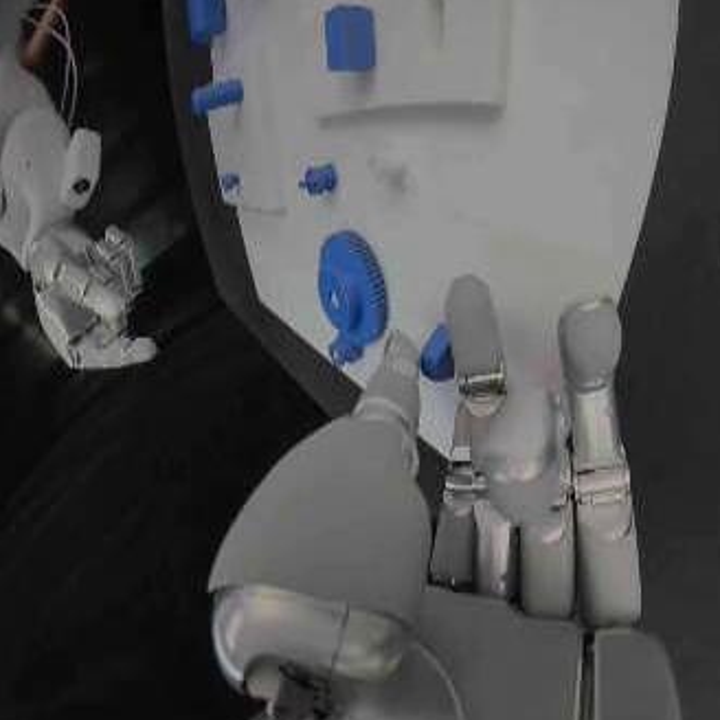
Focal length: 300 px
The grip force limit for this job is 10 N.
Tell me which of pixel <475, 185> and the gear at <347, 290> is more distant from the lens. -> gear at <347, 290>
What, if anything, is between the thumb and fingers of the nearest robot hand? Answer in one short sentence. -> A small blue piece is between the thumb and a finger, though it isn't clear whether they are touching it.
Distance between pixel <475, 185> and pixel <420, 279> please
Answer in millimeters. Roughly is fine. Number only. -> 55
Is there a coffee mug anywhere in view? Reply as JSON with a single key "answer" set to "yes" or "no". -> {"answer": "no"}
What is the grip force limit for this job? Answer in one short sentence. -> The grip force limit is 10 N.
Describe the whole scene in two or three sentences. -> A grey robotic hand reaches over a pale work surface with several blue parts on it. A second robotic hand is visible off to the left against a dark background.
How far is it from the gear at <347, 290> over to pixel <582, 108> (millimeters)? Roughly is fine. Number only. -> 145
